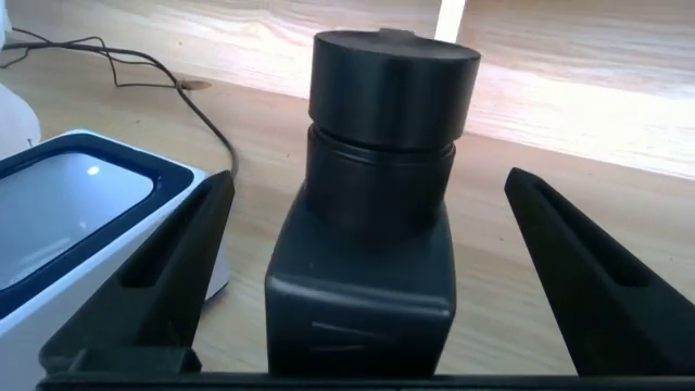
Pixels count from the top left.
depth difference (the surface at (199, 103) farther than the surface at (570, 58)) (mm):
100
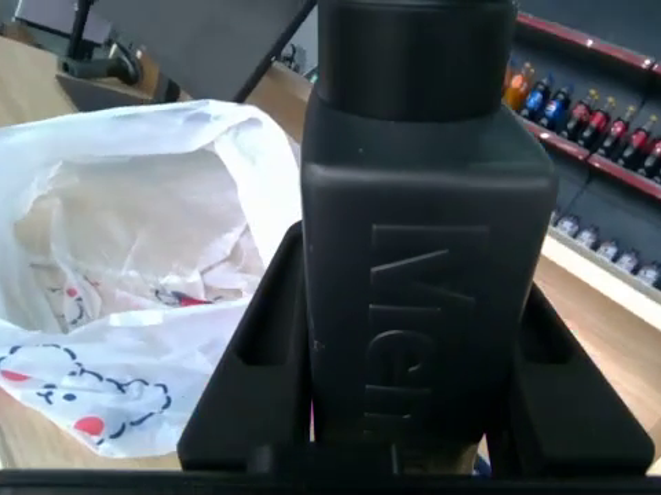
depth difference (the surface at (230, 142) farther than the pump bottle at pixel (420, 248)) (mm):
358
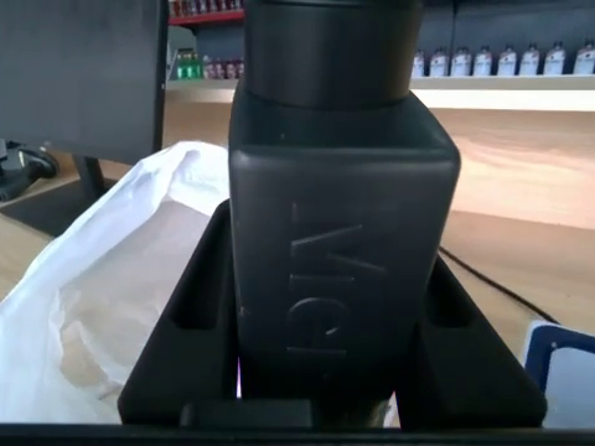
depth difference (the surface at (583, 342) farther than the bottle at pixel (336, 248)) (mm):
176
